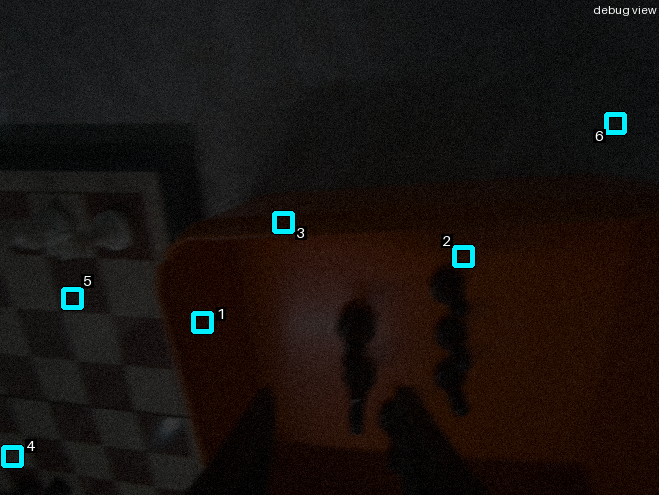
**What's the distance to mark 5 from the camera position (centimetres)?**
approximately 15.5 cm

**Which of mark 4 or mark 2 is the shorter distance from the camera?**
mark 2

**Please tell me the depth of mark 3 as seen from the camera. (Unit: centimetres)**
approximately 8.3 cm

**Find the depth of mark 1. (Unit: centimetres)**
approximately 11.3 cm

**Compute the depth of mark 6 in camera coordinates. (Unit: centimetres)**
approximately 10.8 cm

